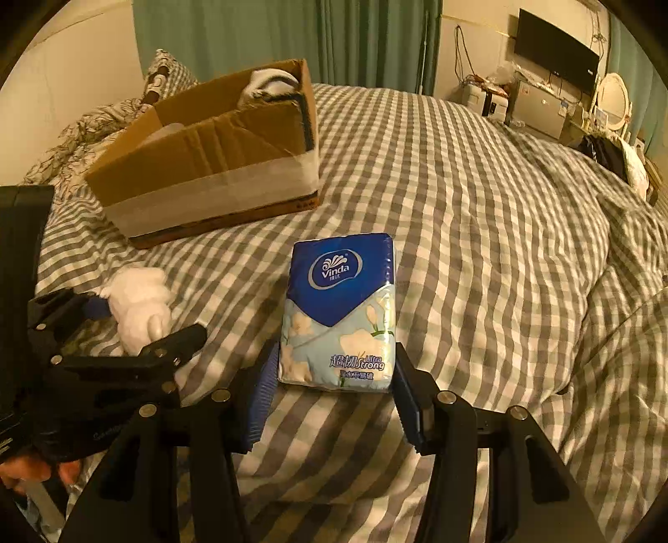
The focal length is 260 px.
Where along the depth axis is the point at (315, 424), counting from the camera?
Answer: 10.8 centimeters
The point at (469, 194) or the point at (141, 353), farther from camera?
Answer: The point at (469, 194)
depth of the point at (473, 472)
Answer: 4.2 centimeters
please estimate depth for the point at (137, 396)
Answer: 8.0 centimeters
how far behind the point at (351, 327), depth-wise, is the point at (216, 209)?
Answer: 10.0 centimeters
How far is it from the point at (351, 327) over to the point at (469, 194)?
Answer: 20.2 centimeters
